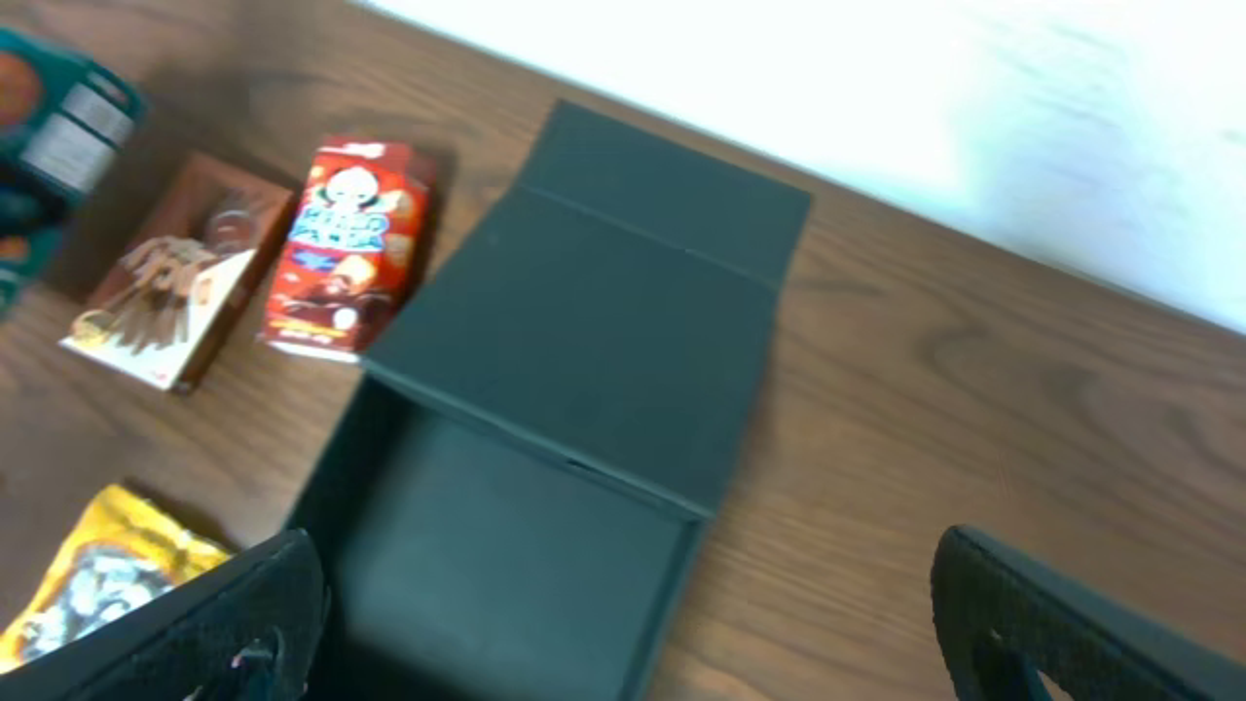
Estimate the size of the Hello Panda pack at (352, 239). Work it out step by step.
Real size: about 14.3 cm
Endpoints: (321, 354), (380, 142)
Apparent size = sqrt((380 - 321)^2 + (354 - 142)^2) = 220 px
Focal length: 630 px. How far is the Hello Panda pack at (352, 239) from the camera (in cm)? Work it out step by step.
Distance from the camera = focal length * real size / apparent size = 630 * 14.3 / 220 = 41.0 cm
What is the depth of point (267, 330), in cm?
37.8
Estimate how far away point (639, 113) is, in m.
0.468
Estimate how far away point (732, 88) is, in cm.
43.1
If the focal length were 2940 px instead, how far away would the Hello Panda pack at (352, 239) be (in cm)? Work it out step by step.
Distance from the camera = focal length * real size / apparent size = 2940 * 14.3 / 220 = 191.1 cm
